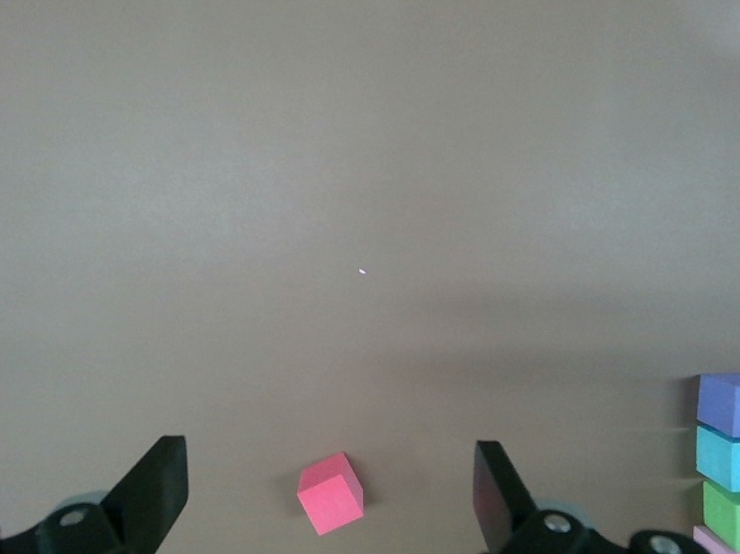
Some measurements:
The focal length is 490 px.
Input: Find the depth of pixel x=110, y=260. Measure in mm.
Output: 604 millimetres
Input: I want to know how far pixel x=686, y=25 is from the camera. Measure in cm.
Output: 60.7 centimetres
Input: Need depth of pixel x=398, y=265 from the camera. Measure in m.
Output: 0.616 metres
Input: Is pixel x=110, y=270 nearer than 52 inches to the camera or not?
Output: yep
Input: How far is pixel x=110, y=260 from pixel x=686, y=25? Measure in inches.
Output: 30.4 inches
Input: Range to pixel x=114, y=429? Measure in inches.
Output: 24.4 inches
